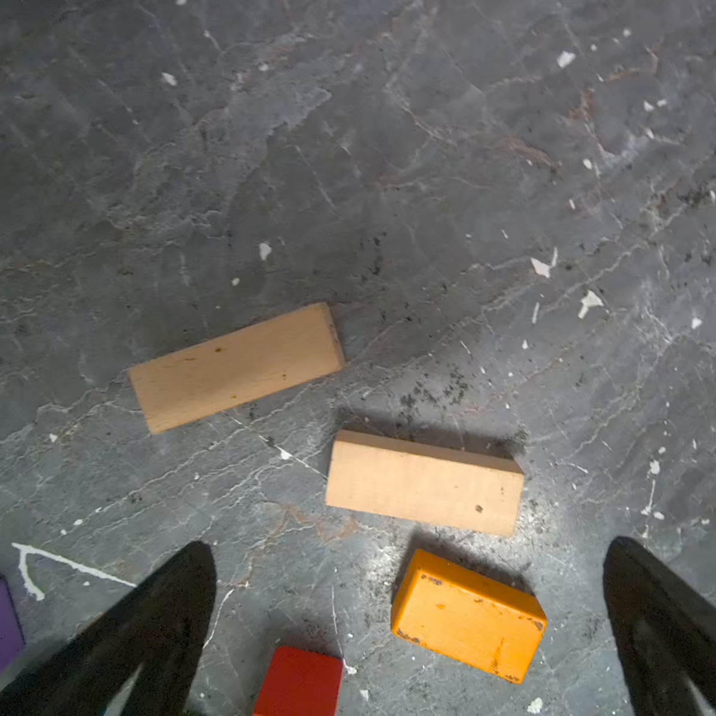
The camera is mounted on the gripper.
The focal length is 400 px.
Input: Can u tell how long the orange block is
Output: The maximum extent of the orange block is roughly 2.4 inches.
